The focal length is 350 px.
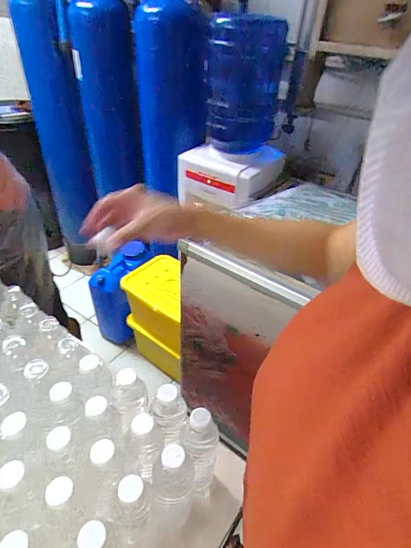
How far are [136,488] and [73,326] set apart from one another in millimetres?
1033

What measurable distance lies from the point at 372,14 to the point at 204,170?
647mm

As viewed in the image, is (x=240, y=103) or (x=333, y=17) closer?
(x=333, y=17)

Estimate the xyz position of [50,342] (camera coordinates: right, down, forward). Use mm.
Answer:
(-257, 114, 576)

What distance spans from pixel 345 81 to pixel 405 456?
1403 millimetres

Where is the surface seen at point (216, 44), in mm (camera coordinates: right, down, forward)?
(32, -672, 1017)

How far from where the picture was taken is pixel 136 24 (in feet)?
3.619

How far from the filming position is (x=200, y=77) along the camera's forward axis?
1.096 m

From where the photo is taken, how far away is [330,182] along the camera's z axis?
1.355 m

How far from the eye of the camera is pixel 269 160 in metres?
1.297

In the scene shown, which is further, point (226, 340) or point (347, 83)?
point (347, 83)

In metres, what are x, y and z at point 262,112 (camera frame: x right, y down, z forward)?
(0.208, -0.590, 1.272)

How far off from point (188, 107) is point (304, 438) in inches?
47.38

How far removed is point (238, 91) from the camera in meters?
1.202

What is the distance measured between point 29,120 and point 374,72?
1728 mm

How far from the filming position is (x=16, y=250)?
961 millimetres

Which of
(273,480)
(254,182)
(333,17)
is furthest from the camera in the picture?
(254,182)

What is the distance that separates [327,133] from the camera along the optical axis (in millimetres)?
1353

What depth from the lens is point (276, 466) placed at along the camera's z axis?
255mm

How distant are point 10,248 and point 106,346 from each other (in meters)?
0.892

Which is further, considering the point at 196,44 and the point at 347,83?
the point at 347,83

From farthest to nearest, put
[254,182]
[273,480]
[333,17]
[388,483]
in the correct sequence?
[254,182]
[333,17]
[273,480]
[388,483]

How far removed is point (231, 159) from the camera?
1.242 m
